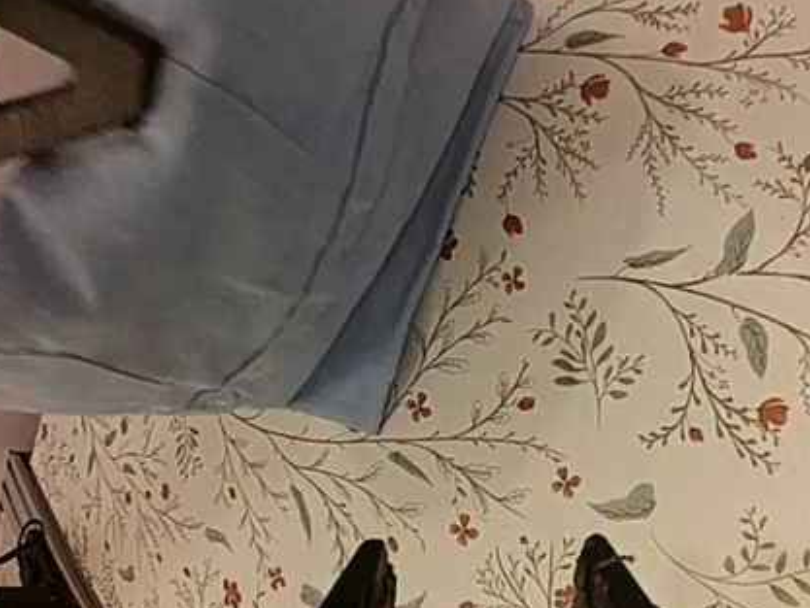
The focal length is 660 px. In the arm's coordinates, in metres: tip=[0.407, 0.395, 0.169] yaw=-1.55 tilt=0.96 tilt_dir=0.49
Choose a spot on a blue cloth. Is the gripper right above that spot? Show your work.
Blue cloth: pixel (265, 185)
Spot straight below the gripper: (719, 497)
Gap right in the image ≈ -0.067 m
Gap up in the image ≈ 0.085 m
Image right, in the arm's axes = (cos(yaw), sin(yaw)) = (cos(-1.55), sin(-1.55)) = (0.021, -1.000)
Image up, in the arm's axes = (-sin(yaw), cos(yaw)) = (1.000, 0.021)
Move = gap right · image right + gap up · image up = -0.067 · (0.021, -1.000) + 0.085 · (1.000, 0.021) = (0.084, 0.069) m
Target = tip + move = (0.407, 0.395) + (0.084, 0.069) = (0.491, 0.464) m
Distance to move = √(0.084² + 0.069²) = 0.109 m
Lined up (within 0.02 m)? 0.109 ≥ 0.02, so no
